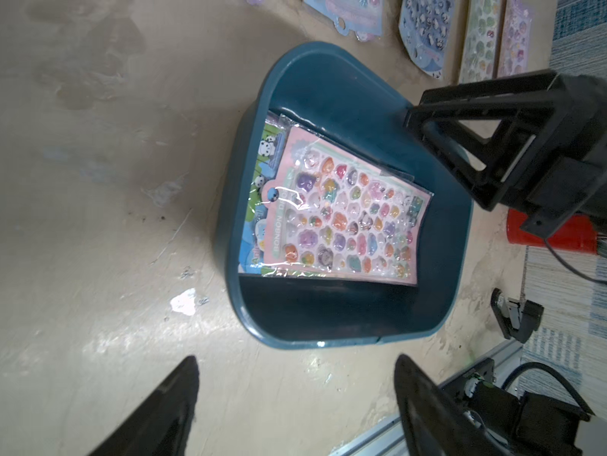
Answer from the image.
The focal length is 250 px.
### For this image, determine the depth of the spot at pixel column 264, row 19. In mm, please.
181 millimetres

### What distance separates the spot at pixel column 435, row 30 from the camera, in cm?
29.2 centimetres

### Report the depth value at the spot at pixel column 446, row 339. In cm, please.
39.2 centimetres

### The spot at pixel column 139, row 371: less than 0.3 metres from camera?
yes

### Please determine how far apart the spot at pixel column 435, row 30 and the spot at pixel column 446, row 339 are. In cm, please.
38.9 centimetres

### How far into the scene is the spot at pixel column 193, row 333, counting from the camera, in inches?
7.1 inches

